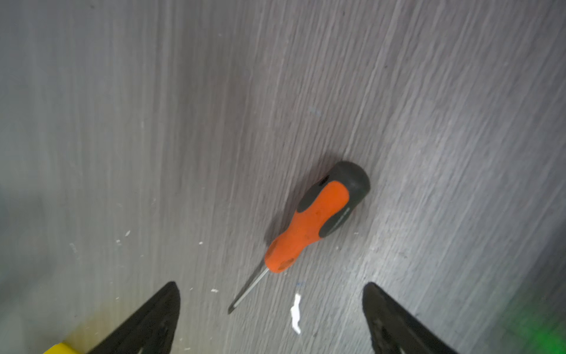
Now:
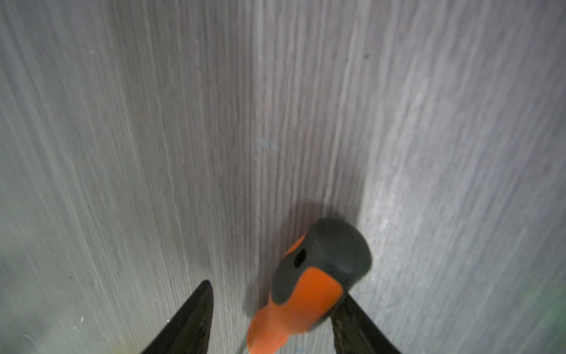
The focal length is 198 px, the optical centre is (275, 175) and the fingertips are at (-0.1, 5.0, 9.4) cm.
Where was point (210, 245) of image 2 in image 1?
[255, 179]
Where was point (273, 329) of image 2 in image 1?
[291, 237]
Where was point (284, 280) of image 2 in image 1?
[310, 194]
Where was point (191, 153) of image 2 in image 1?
[262, 108]
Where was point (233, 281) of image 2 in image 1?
[263, 212]
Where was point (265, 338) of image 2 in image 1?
[282, 248]
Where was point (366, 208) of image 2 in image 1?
[371, 165]
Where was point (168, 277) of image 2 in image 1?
[214, 202]
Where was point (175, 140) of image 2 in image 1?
[254, 98]
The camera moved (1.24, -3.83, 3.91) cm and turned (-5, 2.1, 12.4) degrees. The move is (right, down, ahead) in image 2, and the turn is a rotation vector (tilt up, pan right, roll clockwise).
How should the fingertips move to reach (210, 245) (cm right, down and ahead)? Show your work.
Match in image 1: (255, 179)
Lens distortion: small
Without the rotation = (255, 179) rotated by (5, -2.1, -12.4) degrees = (247, 167)
Parallax in y = 167 - 245 = -78 px
Pixels from centre = 167 - 175 = -8 px
Depth = (focal length * move down - pixels from centre * move ahead) / parallax = (198 * (-3.83) - (-8) * 3.91) / (-78) = (-758.34 - (-31.28)) / (-78) = -727.06 / (-78) = 9.3 cm
Right of the camera ≈ -3.1 cm
Down from the camera ≈ 3.1 cm
From the fingertips = (right, down, depth) - fingertips = (-3.1, 3.1, 9.3) - (-0.1, 5.0, 9.4) = (-3.0, -1.9, -0.1) cm
Is that point where the fingertips would close? no
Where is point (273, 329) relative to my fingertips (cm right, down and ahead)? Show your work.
Match in image 1: (291, 237)
Lens distortion: small
Without the rotation = (291, 237) rotated by (5, -2.1, -12.4) degrees = (294, 214)
Parallax in y = 214 - 329 = -115 px
Pixels from centre = 214 - 175 = 39 px
Depth = (focal length * move down - pixels from centre * move ahead) / parallax = (198 * (-3.83) - 39 * 3.91) / (-115) = (-758.34 - 152.49) / (-115) = -910.83 / (-115) = 7.9 cm
Right of the camera ≈ -0.1 cm
Down from the camera ≈ 5.7 cm
From the fingertips = (right, down, depth) - fingertips = (-0.1, 5.7, 7.9) - (-0.1, 5.0, 9.4) = (0.0, 0.7, -1.5) cm
Is that point where the fingertips would close? yes
